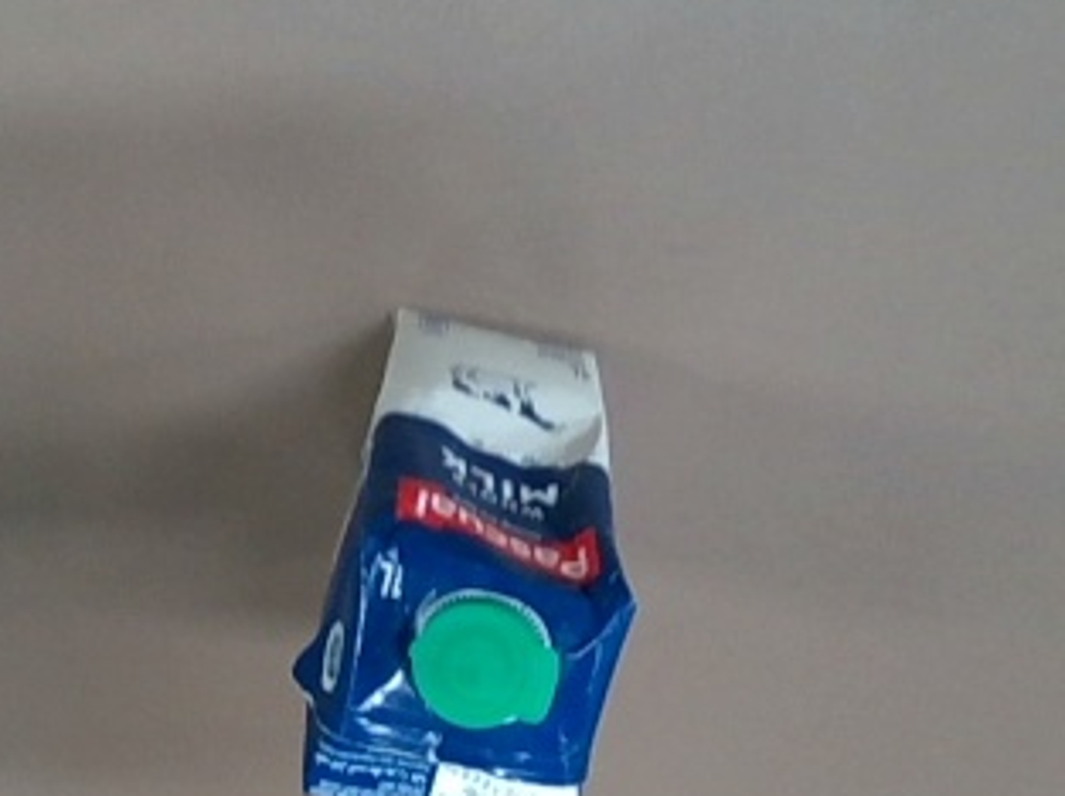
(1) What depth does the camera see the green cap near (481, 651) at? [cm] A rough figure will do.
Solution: 32cm, roughly.
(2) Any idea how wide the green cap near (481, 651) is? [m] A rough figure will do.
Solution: That'd be about 0.04m.
